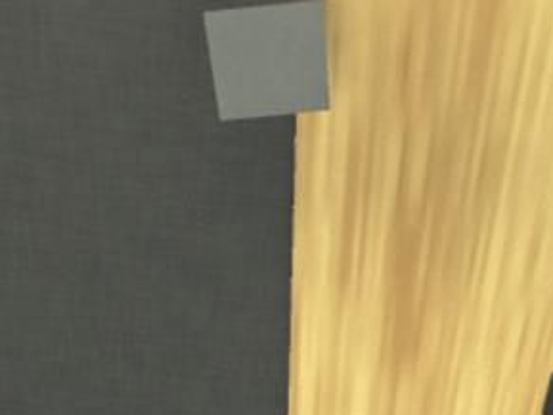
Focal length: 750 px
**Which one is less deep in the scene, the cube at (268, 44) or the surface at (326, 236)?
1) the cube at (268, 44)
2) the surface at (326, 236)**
1

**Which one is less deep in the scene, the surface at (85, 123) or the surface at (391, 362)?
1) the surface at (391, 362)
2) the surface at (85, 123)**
2

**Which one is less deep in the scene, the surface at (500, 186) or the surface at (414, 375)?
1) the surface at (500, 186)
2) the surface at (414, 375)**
1

